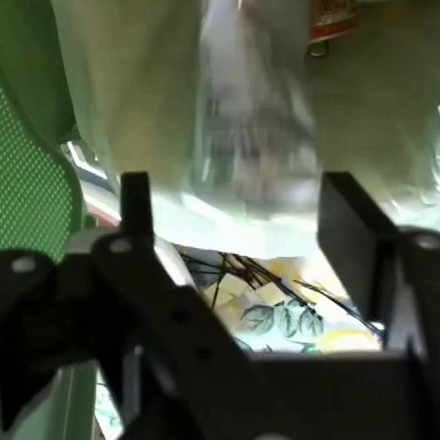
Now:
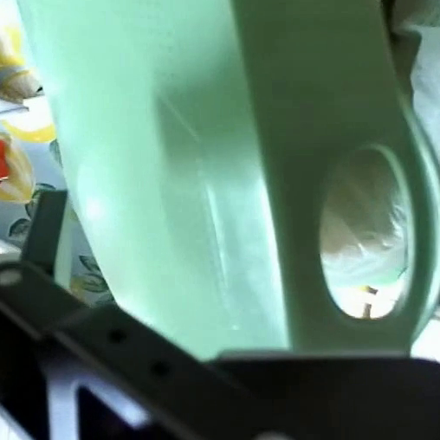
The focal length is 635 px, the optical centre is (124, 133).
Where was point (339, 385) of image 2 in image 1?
on the gripper
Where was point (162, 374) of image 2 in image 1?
on the gripper
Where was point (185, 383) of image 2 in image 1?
on the gripper
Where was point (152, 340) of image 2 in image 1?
on the gripper
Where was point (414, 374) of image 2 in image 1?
on the gripper
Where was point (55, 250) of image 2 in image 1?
on the gripper
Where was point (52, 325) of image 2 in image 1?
on the gripper
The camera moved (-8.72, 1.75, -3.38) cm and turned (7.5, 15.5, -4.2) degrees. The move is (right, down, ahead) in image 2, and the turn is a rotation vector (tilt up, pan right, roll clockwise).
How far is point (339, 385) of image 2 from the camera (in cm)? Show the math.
Match in image 1: it moves with the camera, so can't triangulate
Depth ≈ 9.0 cm
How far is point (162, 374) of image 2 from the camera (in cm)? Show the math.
Match in image 1: it moves with the camera, so can't triangulate
Depth ≈ 8.4 cm
